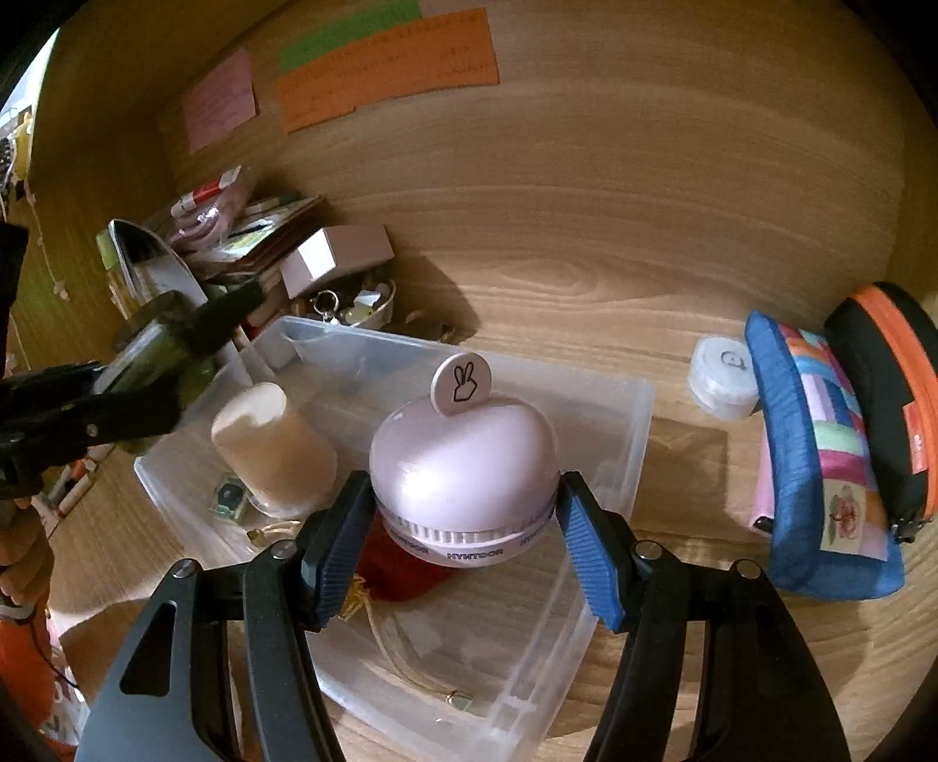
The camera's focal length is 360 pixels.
Q: Would a ruler show the pink domed gadget near (464, 466) as wider than 40 millimetres? Return a boolean.
A: True
Q: How far away does the pink domed gadget near (464, 466) sit from the point where this was shot? [mm]
A: 93
